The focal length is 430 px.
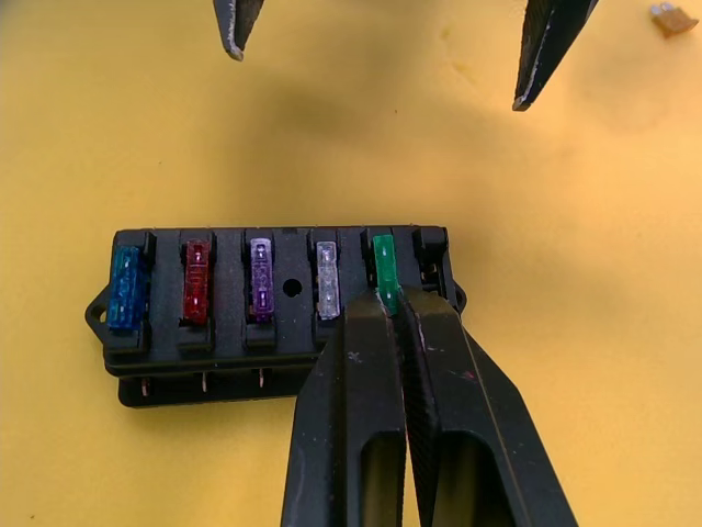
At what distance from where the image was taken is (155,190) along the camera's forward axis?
14.1 centimetres

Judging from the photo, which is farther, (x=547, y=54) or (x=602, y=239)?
(x=602, y=239)

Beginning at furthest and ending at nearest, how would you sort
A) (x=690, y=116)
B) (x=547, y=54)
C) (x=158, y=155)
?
1. (x=690, y=116)
2. (x=158, y=155)
3. (x=547, y=54)

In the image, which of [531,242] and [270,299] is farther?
[531,242]

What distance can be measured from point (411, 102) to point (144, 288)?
0.121 meters

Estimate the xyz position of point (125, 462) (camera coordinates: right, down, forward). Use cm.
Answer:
(-6.0, 5.5, 11.6)

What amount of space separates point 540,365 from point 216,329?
0.105m

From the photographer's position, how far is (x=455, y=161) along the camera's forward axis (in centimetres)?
16.5

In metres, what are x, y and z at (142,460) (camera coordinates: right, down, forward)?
(-0.056, 0.054, 0.117)

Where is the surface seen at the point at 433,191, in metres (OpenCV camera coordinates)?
(0.031, -0.025, 0.159)

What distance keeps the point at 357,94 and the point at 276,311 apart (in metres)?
0.097

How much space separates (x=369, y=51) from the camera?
175 mm

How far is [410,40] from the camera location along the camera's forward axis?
18.1 cm

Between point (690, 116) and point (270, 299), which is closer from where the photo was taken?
point (270, 299)

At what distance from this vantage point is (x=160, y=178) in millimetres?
143

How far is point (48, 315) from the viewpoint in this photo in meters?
0.124

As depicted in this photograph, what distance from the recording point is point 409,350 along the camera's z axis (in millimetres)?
74

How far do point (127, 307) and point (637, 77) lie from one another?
234mm

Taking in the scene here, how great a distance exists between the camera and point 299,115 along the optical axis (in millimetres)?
158

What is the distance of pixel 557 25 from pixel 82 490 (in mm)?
164

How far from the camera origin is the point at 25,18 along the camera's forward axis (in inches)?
6.06

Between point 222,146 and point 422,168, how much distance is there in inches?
2.86

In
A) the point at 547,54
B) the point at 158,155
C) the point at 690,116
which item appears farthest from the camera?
the point at 690,116
